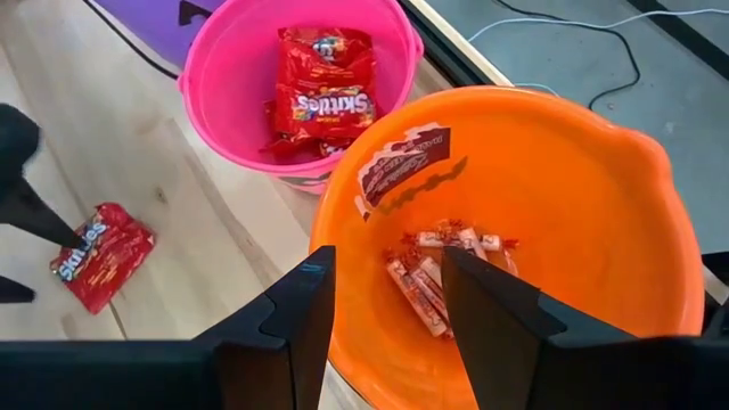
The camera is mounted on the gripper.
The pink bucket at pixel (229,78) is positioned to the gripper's left.
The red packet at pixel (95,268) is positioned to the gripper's left.
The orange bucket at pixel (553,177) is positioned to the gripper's right.
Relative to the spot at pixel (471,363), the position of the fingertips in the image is higher.
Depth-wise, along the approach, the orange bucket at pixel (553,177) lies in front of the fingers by 10.5 centimeters.
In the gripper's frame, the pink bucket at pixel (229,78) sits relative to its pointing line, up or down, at 4.6 centimeters up.
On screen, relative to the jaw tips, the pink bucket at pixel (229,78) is higher.
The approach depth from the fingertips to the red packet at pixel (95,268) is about 18.7 centimeters.
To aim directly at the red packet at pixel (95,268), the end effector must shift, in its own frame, down.
